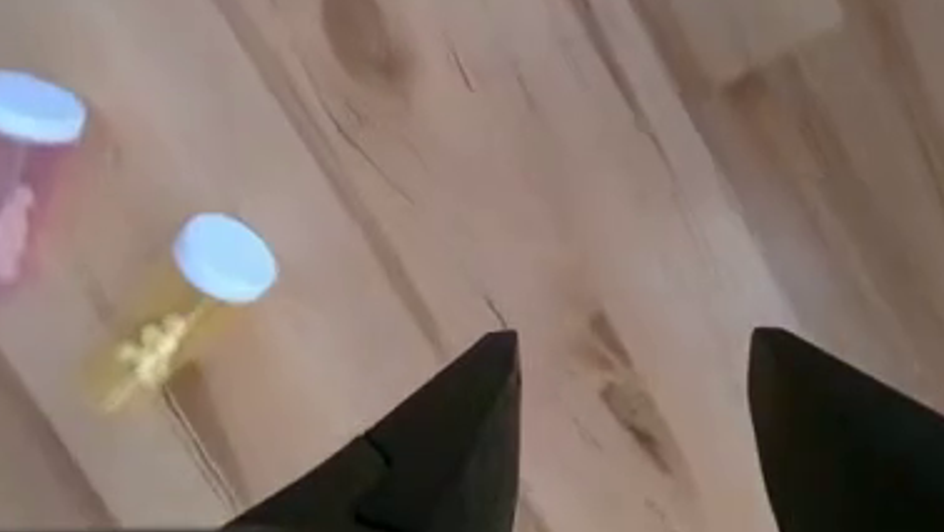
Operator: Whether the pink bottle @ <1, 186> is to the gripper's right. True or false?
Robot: False.
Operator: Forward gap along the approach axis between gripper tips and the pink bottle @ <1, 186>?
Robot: About 0.121 metres.
